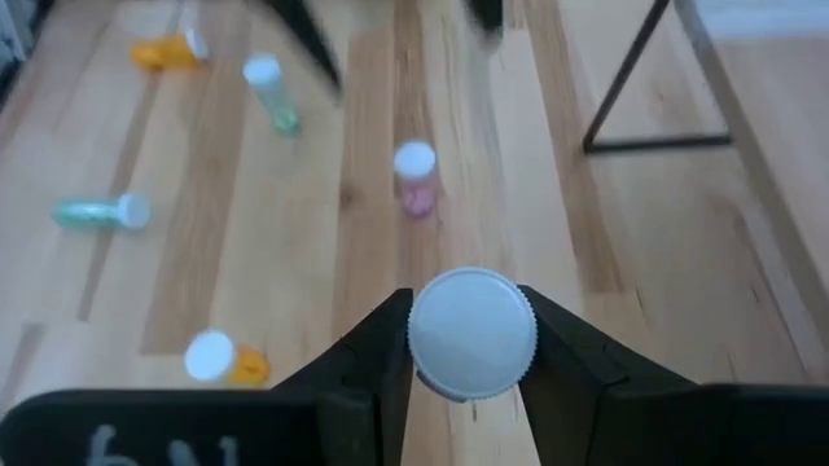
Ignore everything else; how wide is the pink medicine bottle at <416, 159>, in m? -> 0.025 meters
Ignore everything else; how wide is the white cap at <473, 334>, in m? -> 0.026 meters
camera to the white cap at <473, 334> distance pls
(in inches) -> 3.3 inches
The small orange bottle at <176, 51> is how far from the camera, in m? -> 0.388 meters
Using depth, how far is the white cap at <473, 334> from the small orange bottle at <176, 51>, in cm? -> 43.2 centimeters
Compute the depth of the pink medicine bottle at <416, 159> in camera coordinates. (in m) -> 0.270 meters
